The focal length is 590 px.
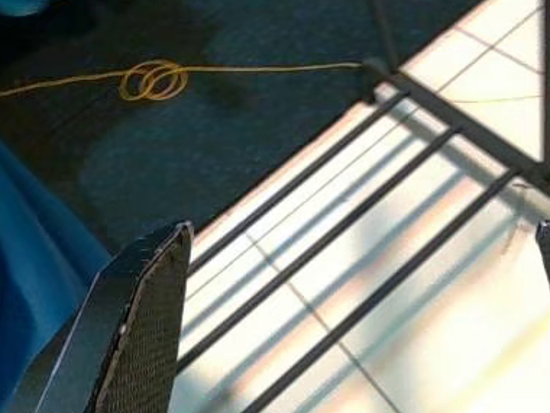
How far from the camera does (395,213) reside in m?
0.897

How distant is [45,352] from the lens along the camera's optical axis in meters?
0.079

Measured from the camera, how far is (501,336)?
759 mm

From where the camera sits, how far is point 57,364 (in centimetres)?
7.5

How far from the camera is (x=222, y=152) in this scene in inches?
42.72

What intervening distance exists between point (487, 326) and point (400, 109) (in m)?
0.402

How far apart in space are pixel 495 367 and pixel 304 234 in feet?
1.132

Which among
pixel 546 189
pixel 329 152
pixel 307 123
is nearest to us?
pixel 546 189

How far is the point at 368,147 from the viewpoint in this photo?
3.228 ft

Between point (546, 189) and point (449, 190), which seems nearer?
point (546, 189)

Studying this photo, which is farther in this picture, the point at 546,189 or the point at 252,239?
the point at 252,239

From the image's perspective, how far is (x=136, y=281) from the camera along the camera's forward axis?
8.9cm

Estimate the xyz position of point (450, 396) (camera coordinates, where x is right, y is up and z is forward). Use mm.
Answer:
(224, -240, 748)

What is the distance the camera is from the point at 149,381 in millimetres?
89

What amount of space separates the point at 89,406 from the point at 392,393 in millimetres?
760

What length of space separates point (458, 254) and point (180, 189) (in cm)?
50.8

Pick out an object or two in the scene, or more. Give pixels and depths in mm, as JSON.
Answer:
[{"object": "pale tiled floor", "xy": [460, 400], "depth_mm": 741}]

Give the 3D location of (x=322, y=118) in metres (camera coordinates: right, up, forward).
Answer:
(0.085, 0.158, 1.037)
